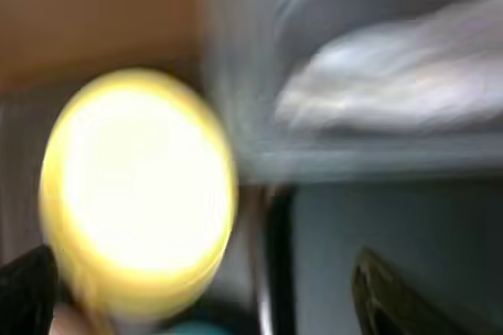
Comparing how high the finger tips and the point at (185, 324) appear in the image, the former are higher.
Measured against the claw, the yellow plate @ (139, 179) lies left.
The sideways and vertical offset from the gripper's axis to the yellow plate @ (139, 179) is 2.1 inches to the left and 3.3 inches down.
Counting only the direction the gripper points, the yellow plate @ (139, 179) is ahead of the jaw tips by 7.8 inches.
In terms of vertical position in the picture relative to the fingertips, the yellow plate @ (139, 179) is further up.
